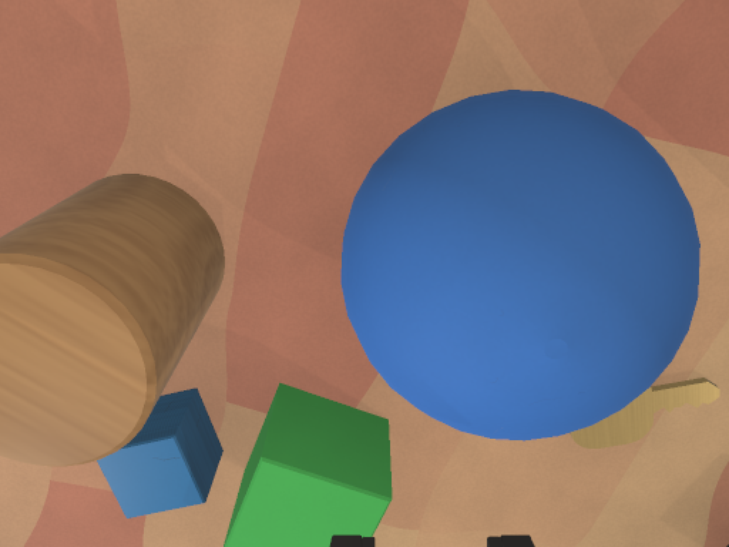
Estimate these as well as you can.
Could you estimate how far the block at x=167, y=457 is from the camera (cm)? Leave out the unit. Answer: 15.6
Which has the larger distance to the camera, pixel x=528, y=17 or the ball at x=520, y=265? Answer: pixel x=528, y=17
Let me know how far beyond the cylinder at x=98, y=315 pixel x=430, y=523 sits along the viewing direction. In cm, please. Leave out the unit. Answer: 9.0
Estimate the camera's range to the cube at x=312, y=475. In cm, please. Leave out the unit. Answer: 14.4
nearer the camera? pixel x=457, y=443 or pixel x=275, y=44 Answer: pixel x=275, y=44
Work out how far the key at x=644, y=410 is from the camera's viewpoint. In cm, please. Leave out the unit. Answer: 17.1
